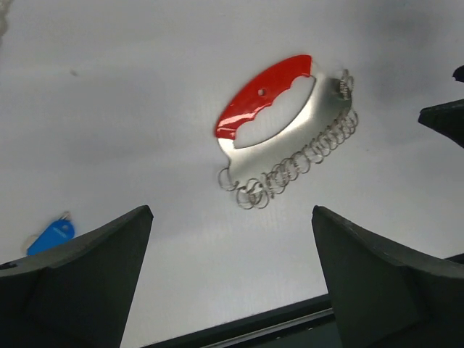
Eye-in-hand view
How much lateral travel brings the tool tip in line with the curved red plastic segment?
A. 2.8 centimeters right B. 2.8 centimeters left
A

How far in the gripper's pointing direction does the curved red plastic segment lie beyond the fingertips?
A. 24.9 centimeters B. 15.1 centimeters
B

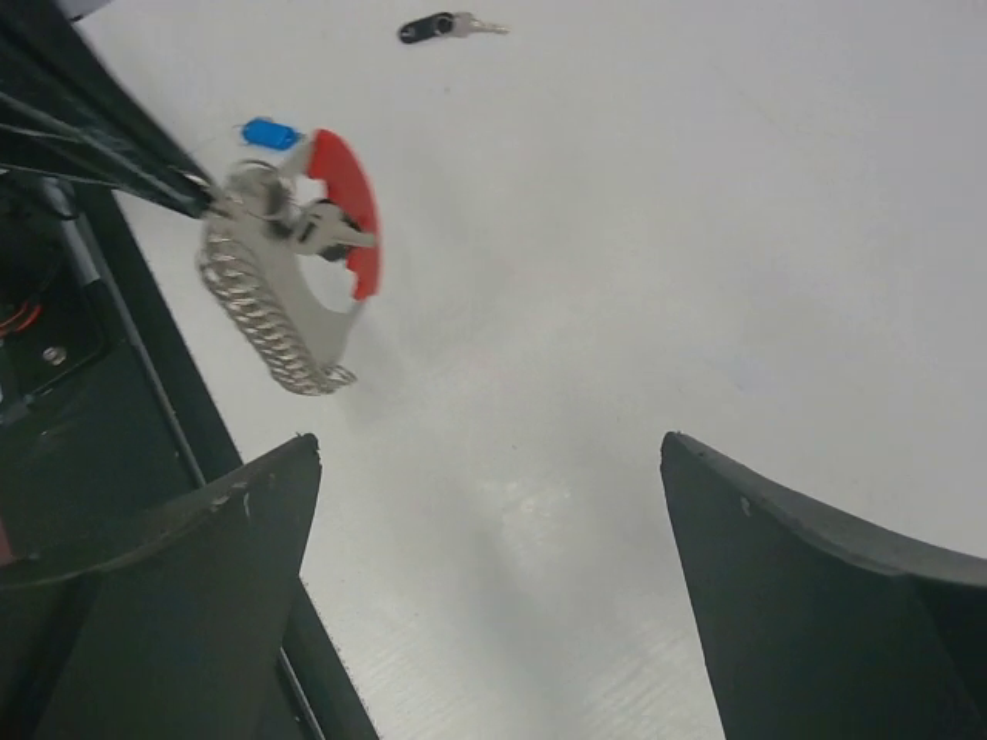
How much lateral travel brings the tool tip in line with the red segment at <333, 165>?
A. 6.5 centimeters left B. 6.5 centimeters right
A

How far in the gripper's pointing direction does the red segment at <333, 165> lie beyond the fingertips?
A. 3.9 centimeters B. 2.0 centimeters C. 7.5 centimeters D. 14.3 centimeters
D

